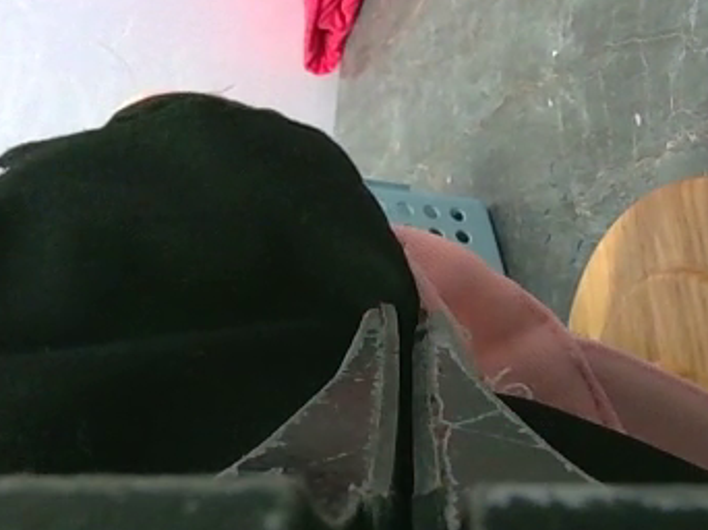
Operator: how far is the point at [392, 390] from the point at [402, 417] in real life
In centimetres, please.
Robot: Estimated: 0.6cm.
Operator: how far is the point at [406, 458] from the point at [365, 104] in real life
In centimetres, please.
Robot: Estimated: 60.4cm.
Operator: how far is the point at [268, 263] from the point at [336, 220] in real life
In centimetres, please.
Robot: Estimated: 1.6cm.
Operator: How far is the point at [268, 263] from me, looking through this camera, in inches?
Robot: The depth is 5.9in.
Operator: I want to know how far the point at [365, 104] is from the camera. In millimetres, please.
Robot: 670mm from the camera.
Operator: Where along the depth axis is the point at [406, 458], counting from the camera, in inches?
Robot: I'd say 3.4in.
